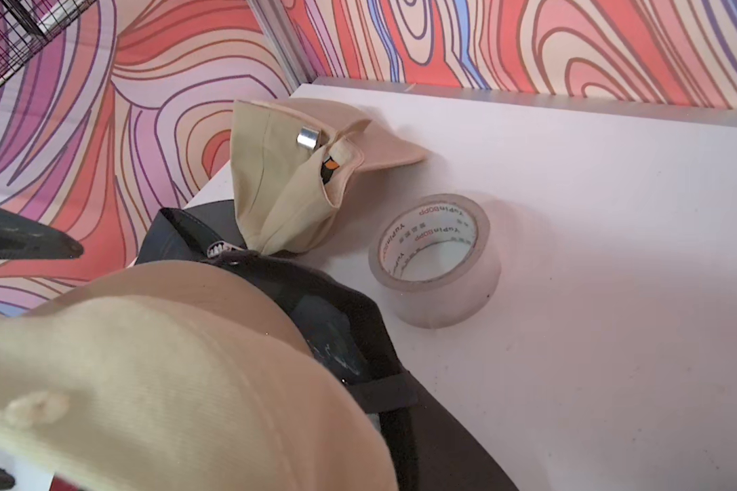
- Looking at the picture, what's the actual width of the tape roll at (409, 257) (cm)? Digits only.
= 8.9
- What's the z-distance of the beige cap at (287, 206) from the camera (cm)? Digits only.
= 42.5
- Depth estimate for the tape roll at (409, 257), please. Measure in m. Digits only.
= 0.425
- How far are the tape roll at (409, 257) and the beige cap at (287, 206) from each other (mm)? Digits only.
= 122
